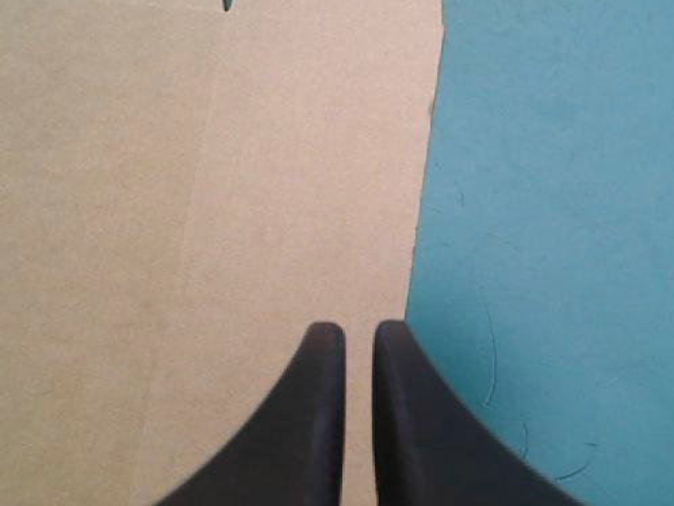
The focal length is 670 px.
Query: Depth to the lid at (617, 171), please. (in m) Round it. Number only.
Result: 0.28
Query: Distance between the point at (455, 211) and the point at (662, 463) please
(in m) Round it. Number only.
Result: 0.12
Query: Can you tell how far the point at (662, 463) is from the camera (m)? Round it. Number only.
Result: 0.26
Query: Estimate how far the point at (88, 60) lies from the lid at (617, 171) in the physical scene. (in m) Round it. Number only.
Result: 0.24
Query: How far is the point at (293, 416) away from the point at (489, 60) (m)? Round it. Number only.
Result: 0.24
